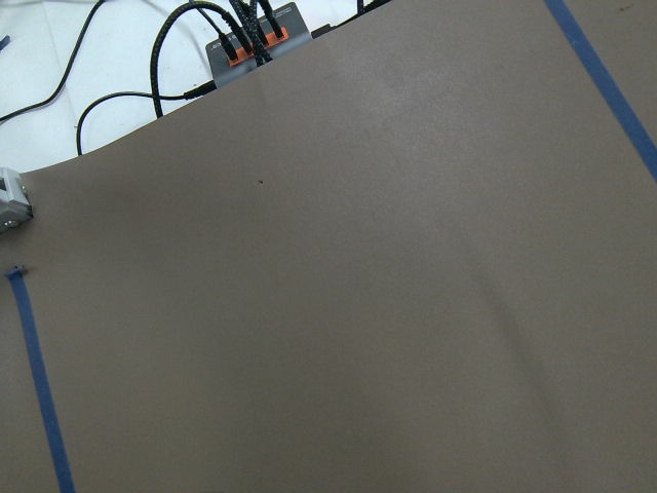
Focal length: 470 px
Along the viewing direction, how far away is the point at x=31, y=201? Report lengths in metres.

about 0.338 m

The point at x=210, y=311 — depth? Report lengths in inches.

about 11.8 in

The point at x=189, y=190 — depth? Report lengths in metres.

about 0.321 m

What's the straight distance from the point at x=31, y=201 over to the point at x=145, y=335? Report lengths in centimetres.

about 13.4 cm

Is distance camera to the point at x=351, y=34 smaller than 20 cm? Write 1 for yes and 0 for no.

0

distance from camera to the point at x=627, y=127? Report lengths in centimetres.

about 27.7 cm

